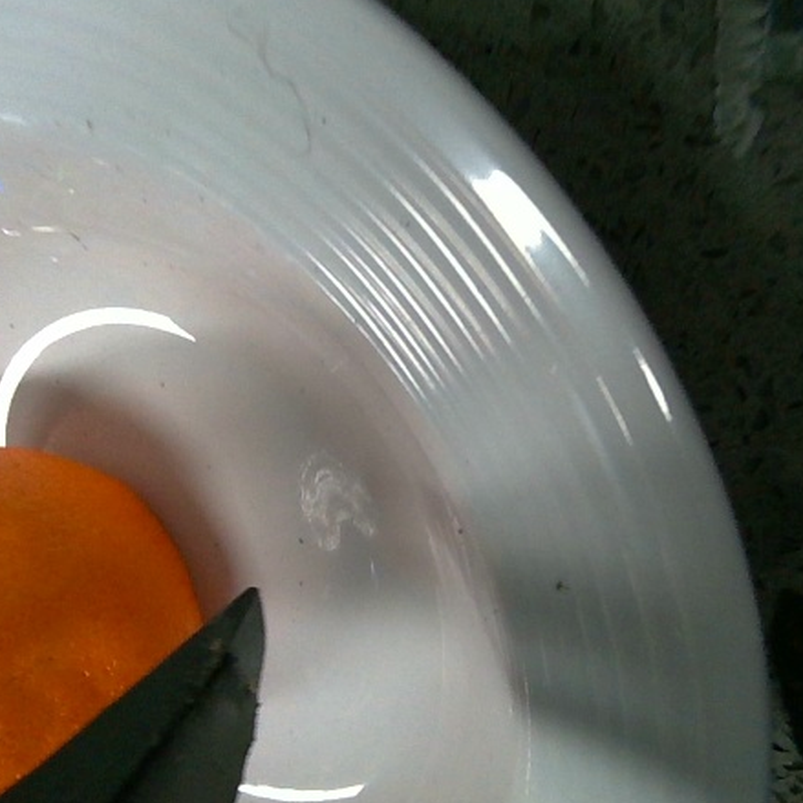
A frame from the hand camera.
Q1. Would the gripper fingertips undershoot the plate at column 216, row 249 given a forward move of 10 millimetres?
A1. yes

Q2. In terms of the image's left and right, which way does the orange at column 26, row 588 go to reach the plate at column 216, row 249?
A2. right

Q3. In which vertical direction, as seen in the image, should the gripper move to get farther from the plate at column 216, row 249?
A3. down

